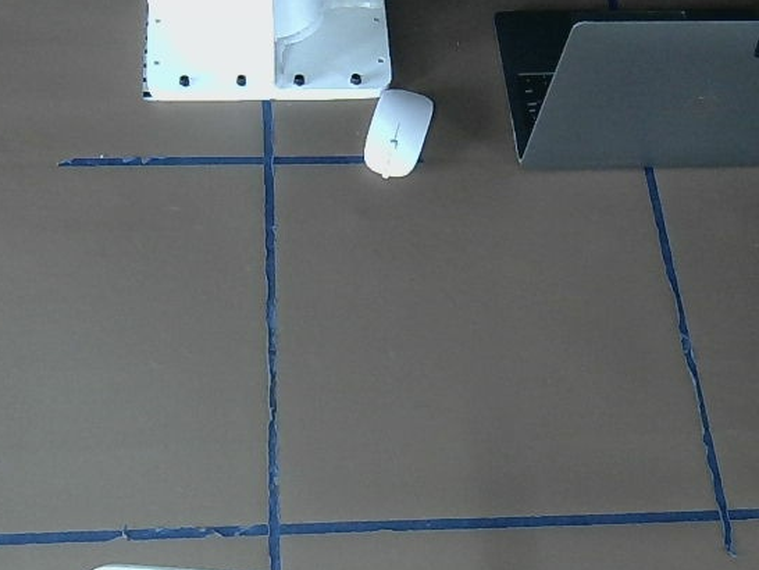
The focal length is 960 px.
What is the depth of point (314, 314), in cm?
92.3
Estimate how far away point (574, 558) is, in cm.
83.9
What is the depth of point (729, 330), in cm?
94.0
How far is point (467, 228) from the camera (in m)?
0.973
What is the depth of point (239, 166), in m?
0.990
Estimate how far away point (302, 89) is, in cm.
102.0
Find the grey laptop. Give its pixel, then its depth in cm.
(597, 88), 87.5 cm
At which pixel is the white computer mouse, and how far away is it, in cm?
(398, 128), 99.2 cm
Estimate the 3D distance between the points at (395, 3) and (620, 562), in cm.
66.6
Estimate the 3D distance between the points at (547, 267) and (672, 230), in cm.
14.1
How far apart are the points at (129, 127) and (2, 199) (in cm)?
15.3
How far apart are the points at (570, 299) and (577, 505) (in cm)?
21.5
